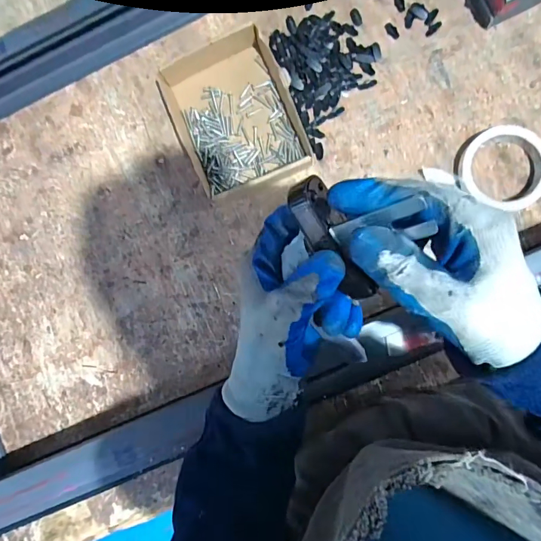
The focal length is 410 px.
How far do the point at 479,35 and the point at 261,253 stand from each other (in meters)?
0.419

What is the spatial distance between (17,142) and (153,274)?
255 millimetres

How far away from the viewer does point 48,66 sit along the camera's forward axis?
52.0cm

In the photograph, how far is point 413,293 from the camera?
223 millimetres

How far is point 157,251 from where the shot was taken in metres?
0.527

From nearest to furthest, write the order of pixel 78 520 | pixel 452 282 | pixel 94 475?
pixel 452 282
pixel 94 475
pixel 78 520

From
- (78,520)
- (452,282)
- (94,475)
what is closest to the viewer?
(452,282)

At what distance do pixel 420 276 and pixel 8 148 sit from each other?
565 mm

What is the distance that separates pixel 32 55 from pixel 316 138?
1.177 ft

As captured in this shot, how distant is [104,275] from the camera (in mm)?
532

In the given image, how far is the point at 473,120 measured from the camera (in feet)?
1.601

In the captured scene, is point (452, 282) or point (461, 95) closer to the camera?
point (452, 282)

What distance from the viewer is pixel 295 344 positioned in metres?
0.275

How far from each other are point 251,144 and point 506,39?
323 mm

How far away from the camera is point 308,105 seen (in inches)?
19.96

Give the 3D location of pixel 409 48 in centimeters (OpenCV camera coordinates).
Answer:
(16.8, -26.7, 49.7)

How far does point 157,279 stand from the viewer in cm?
52.7

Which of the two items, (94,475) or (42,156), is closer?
(94,475)

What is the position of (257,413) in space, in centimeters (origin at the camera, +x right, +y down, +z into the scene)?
(-1.0, 10.1, 29.3)

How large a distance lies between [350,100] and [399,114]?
62 mm

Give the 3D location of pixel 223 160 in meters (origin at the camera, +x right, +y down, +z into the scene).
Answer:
(-0.059, -0.136, 0.511)

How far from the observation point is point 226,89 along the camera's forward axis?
0.517m

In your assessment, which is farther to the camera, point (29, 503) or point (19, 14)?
point (19, 14)
